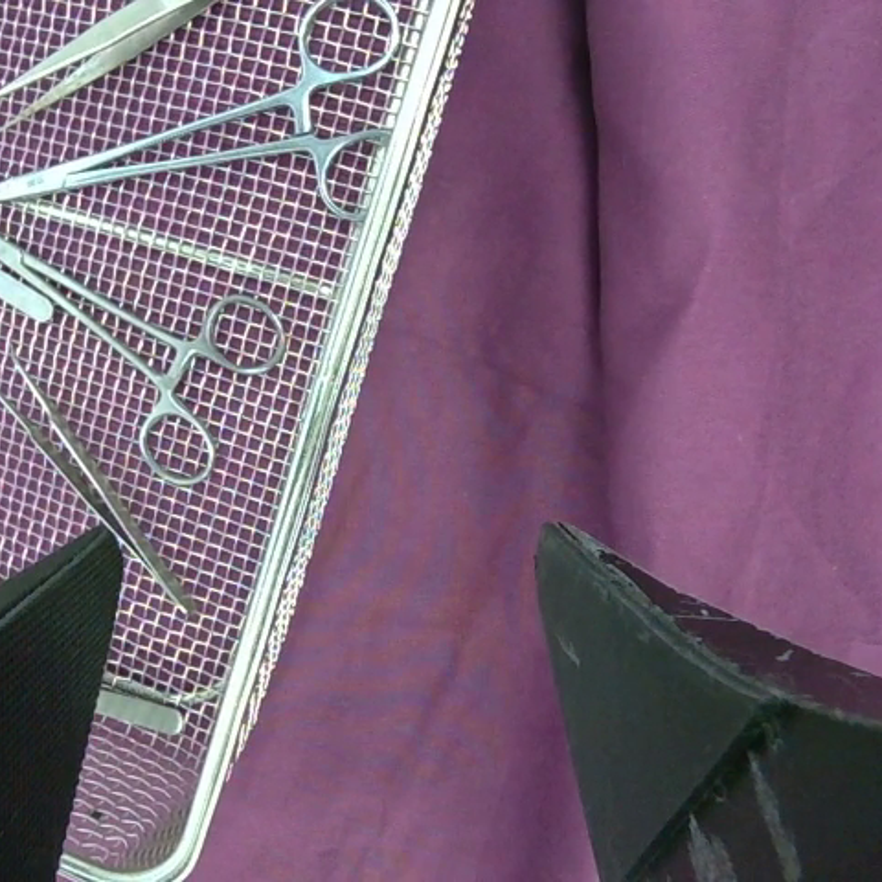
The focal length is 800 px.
**Straight-line distance, gripper fingertips to the cloth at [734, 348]?**
139 mm.

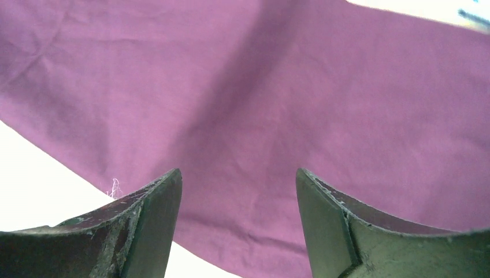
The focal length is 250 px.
**Straight-line distance, gripper fingertips to the cloth at [238, 91]?**
173 mm.

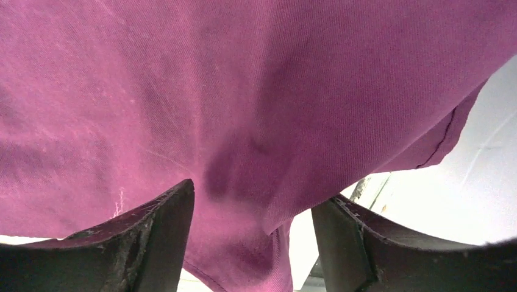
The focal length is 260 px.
**Straight-line distance, gripper fingertips to the cloth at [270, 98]?**
50 mm.

